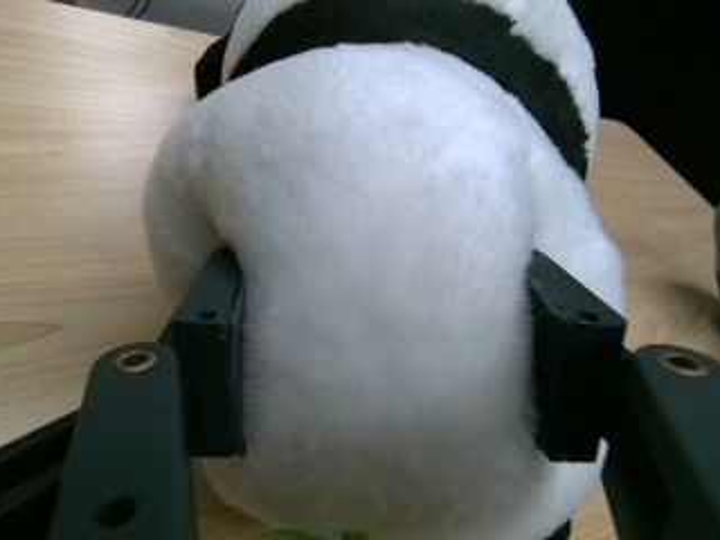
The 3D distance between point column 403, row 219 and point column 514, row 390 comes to 3 cm.
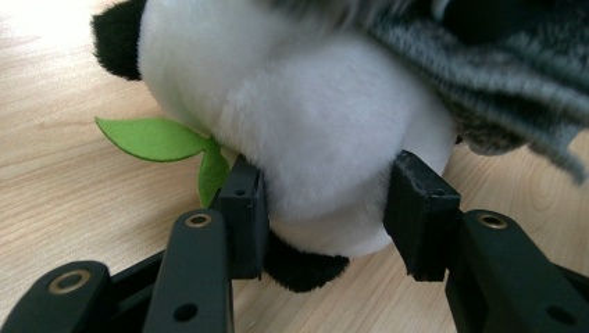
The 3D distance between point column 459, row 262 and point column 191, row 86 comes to 8 cm.
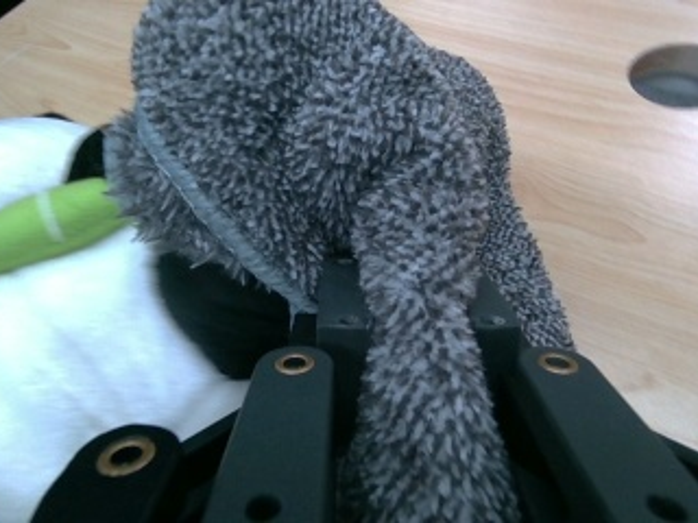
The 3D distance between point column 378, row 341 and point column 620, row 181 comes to 19 cm.
